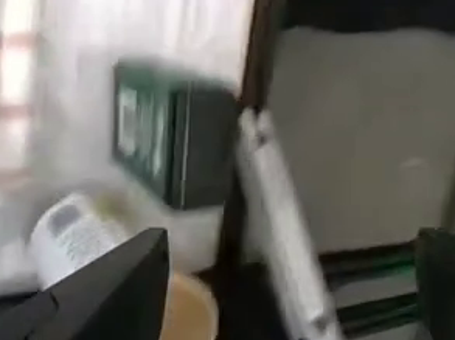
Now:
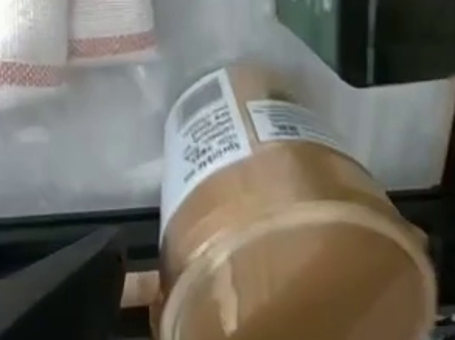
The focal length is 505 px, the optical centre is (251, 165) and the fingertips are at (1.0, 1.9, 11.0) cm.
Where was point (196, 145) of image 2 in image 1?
[77, 245]
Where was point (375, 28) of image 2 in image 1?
[184, 183]
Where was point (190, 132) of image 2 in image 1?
[65, 239]
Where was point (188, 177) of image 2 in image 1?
[64, 268]
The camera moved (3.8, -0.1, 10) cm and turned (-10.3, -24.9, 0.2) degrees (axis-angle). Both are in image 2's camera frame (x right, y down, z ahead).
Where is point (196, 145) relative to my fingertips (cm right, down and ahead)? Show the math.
In image 1: (77, 245)
Lens distortion: small
Corrected for the turn = (77, 245) rotated by (10.3, 24.9, -0.2) degrees = (304, 151)
Parallax in x = 304 − 196 = 108 px
Pixels from centre = 304 − 251 = 53 px
Depth = (focal length × move right − pixels from centre × move ahead) ÷ parallax = (505 × 3.8 − 53 × 10) ÷ 108 = (1919 − 530) ÷ 108 = 1389 ÷ 108 = 12.9 cm
Right of the camera = (x − centre x) × depth ÷ focal length = (196 − 251) × 12.9 ÷ 505 = -1.4 cm
Down from the camera = (y − centre y) × depth ÷ focal length = (145 − 165) × 12.9 ÷ 505 = -0.5 cm
From the fingertips = (right, down, depth) − fingertips = (-1.4, -0.5, 12.9) − (1.0, 1.9, 11.0) = (-2.4, -2.4, 1.9) cm
Between the fingers? no
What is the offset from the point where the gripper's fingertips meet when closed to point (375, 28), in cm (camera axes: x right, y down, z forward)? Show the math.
In image 1: (184, 183)
Lens distortion: small
Corrected for the turn = (184, 183) rotated by (10.3, 24.9, -0.2) degrees = (410, 89)
Parallax in y = 89 − 28 = 61 px
Pixels from centre = 89 − 165 = -76 px
Depth = (focal length × move down − pixels from centre × move ahead) ÷ parallax = (505 × (-0.1) − (-76) × 10) ÷ 61 = (-50.5 − (-760)) ÷ 61 = 709.5 ÷ 61 = 11.6 cm
Right of the camera = (x − centre x) × depth ÷ focal length = (375 − 251) × 11.6 ÷ 505 = 2.8 cm
Down from the camera = (y − centre y) × depth ÷ focal length = (28 − 165) × 11.6 ÷ 505 = -3.1 cm
From the fingertips = (right, down, depth) − fingertips = (2.8, -3.1, 11.6) − (1.0, 1.9, 11.0) = (1.8, -5.0, 0.6) cm
Between the fingers? no
